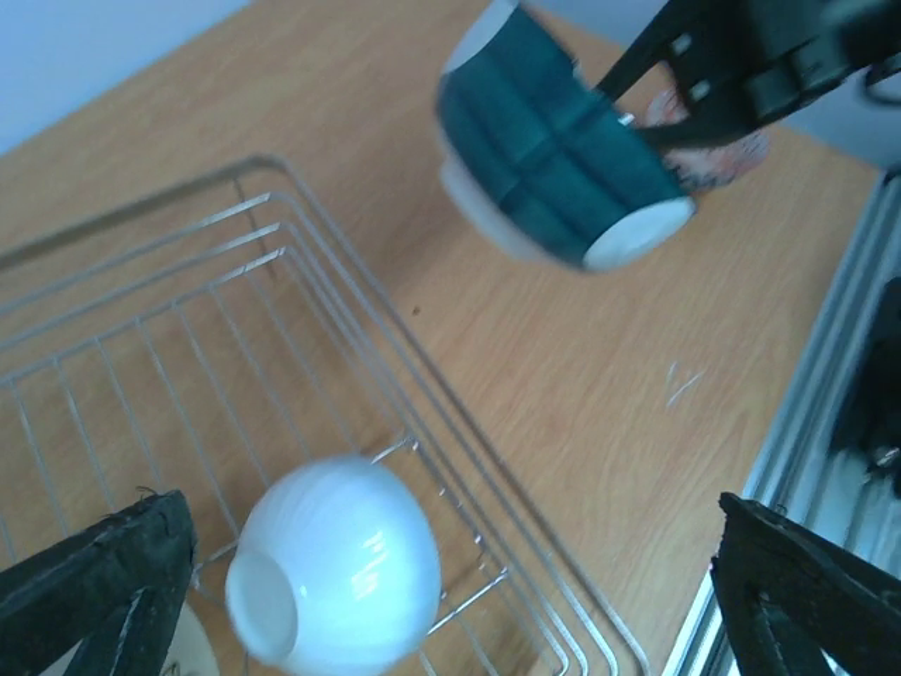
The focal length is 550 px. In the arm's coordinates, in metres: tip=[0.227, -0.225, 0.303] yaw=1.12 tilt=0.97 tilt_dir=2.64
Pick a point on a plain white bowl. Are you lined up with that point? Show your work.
Plain white bowl: at (332, 585)
Spot straight below the gripper: (421, 601)
Gap right in the picture: about -0.042 m
Gap up in the picture: about 0.005 m
Picture right, in the arm's axes = (cos(yaw), sin(yaw)) = (cos(1.12), sin(1.12)) = (0.436, 0.900)
Picture up, in the arm's axes = (-sin(yaw), cos(yaw)) = (-0.900, 0.436)
Move = gap right * picture right + gap up * picture up = -0.042 * (0.436, 0.900) + 0.005 * (-0.900, 0.436) = (-0.023, -0.036) m
Goal = tip + move = (0.227, -0.225) + (-0.023, -0.036) = (0.204, -0.261) m
Length of the move = sqrt((-0.023)^2 + (-0.036)^2) = 0.043 m
Lined up (within 0.02 m)? 0.043 >= 0.02, so no
